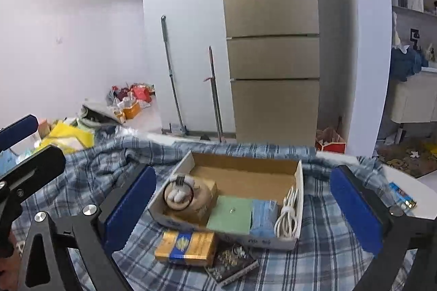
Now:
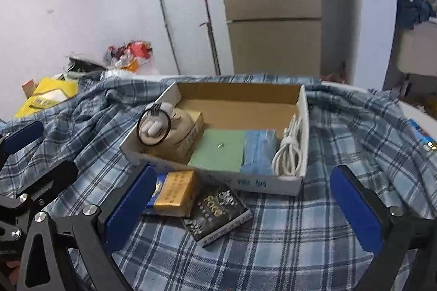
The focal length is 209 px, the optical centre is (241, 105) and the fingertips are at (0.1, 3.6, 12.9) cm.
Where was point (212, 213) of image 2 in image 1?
[230, 264]
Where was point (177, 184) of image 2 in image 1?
[201, 242]
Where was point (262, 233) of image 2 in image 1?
[266, 277]
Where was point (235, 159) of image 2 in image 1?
[244, 223]
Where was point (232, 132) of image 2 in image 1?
[241, 199]
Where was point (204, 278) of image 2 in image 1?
out of view
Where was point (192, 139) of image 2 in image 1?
[208, 204]
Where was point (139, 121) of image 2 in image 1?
[165, 188]
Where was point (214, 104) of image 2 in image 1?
[224, 173]
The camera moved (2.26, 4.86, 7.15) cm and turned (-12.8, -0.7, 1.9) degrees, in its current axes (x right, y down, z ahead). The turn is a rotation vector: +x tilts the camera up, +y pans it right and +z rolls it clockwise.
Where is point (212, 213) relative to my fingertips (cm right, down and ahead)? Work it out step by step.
Match in image 1: (230, 264)
Lens distortion: large, but it has little effect on this depth
Without the rotation = (230, 264) rotated by (12.8, 0.7, -1.9) degrees = (238, 200)
Shift in x = 238 - 212 = 26 px
Pixels from centre = 238 - 241 = -3 px
Depth = (focal length · move right - pixels from centre · move ahead) / shift = (209 · 2.26 - (-3) · 7.15) / 26 = (472.34 - (-21.45)) / 26 = 493.79 / 26 = 19.0 cm
Right of the camera ≈ -2.9 cm
Down from the camera ≈ 11.0 cm
Offset = (right, down, depth) - fingertips = (-2.9, 11.0, 19.0) - (0.1, 3.6, 12.9) = (-3.0, 7.4, 6.1) cm
Between the fingers? no
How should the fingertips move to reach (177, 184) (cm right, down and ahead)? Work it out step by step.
Match in image 1: (201, 242)
Lens distortion: large, but it has little effect on this depth
Without the rotation = (201, 242) rotated by (12.8, 0.7, -1.9) degrees = (211, 184)
Shift in x = 211 - 177 = 34 px
Pixels from centre = 211 - 241 = -30 px
Depth = (focal length · move right - pixels from centre · move ahead) / shift = (209 · 2.26 - (-30) · 7.15) / 34 = (472.34 - (-214.5)) / 34 = 686.84 / 34 = 20.2 cm
Right of the camera ≈ -6.7 cm
Down from the camera ≈ 8.3 cm
Offset = (right, down, depth) - fingertips = (-6.7, 8.3, 20.2) - (0.1, 3.6, 12.9) = (-6.8, 4.7, 7.3) cm
Between the fingers? no
